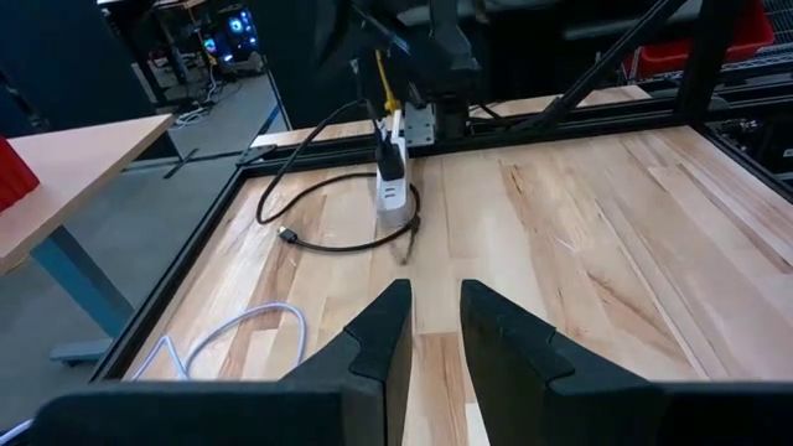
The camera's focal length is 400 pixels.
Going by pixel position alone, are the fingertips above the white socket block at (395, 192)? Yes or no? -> No.
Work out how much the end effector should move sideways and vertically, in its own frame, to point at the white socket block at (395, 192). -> It's 1.7 centimeters left and 8.3 centimeters down.
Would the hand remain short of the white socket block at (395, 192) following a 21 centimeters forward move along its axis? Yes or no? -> yes
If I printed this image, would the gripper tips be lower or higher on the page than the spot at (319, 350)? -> In the image, the gripper tips appear higher than the spot at (319, 350).
